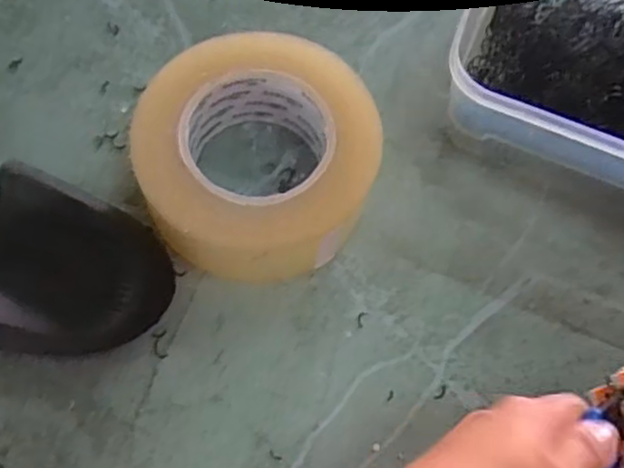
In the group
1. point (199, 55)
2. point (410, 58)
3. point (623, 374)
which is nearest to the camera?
point (623, 374)

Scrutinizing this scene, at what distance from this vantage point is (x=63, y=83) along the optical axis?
423mm

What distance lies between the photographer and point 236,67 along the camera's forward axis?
377 mm

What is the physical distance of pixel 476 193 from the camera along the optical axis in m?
0.41

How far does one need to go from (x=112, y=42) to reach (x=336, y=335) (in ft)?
0.79

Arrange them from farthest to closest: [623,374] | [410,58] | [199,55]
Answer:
[410,58] → [199,55] → [623,374]

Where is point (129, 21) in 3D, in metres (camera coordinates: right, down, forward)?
(-0.122, -0.142, 0.447)

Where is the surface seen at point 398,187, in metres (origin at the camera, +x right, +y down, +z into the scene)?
(0.051, -0.028, 0.407)

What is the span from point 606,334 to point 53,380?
0.980ft

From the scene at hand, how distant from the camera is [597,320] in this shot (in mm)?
385

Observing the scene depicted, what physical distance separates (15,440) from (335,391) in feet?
0.54

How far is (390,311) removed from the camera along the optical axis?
379 millimetres

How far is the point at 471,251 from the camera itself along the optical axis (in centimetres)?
39.6

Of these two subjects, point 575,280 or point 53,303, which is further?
point 575,280

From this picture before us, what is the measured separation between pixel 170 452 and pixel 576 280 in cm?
23.9

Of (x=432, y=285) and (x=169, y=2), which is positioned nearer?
(x=432, y=285)

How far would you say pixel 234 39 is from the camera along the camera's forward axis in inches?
15.16

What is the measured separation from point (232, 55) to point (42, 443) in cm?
22.9

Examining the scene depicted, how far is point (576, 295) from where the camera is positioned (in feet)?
1.27

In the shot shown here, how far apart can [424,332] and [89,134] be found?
231mm

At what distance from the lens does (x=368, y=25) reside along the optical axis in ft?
1.51

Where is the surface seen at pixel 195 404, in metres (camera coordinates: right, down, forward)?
(-0.061, 0.088, 0.350)

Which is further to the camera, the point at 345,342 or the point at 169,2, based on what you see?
the point at 169,2
